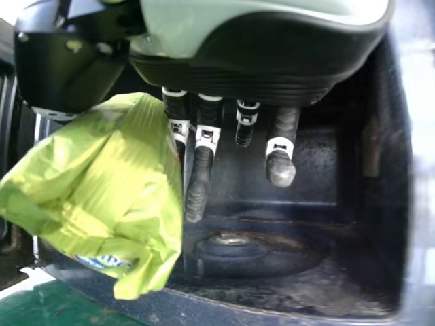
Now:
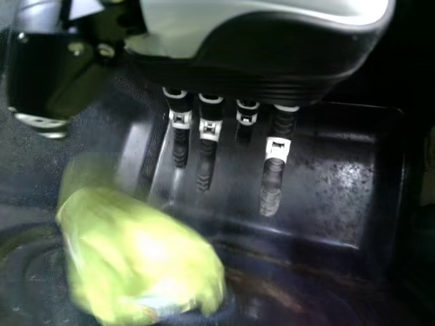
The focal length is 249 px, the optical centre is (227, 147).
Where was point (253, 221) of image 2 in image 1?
[260, 199]
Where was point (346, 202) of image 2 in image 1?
[322, 175]
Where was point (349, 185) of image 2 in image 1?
[322, 163]
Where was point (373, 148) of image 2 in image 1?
[335, 136]
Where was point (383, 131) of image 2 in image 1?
[340, 122]
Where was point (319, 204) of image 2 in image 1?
[303, 179]
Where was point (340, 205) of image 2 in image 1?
[318, 177]
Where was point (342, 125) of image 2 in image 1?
[311, 122]
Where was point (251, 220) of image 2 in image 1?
[258, 198]
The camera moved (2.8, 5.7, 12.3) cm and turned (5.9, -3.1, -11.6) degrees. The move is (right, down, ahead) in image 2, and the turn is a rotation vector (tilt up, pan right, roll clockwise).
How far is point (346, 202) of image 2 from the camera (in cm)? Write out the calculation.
Same point in image 1: (322, 175)
Lens distortion: too large to triangulate
Estimated depth ≈ 25.7 cm
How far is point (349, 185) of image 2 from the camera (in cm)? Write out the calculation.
Same point in image 1: (322, 163)
Lens distortion: too large to triangulate
Estimated depth ≈ 26.1 cm
